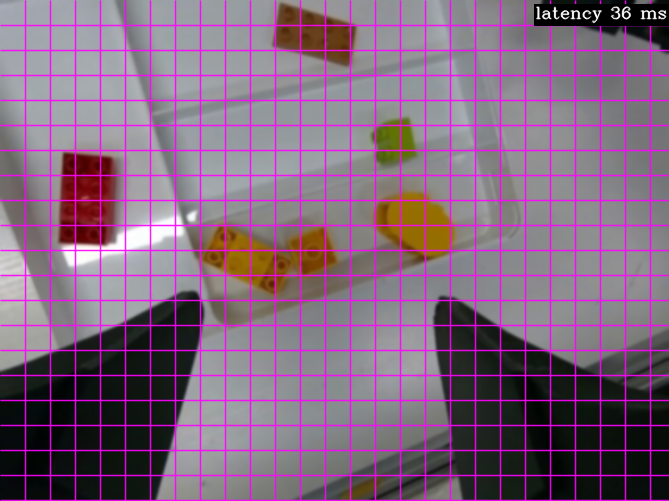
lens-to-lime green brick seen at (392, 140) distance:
14.2 inches
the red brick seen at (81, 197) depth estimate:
12.3 inches
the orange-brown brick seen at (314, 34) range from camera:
14.2 inches
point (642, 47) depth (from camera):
18.4 inches
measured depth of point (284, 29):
14.0 inches
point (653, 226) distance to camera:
19.0 inches
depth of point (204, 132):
13.8 inches
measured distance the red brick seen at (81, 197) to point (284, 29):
7.7 inches
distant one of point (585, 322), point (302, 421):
point (585, 322)
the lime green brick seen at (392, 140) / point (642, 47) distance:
12.4 inches
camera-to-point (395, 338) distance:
16.0 inches
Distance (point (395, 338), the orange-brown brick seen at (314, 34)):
10.3 inches
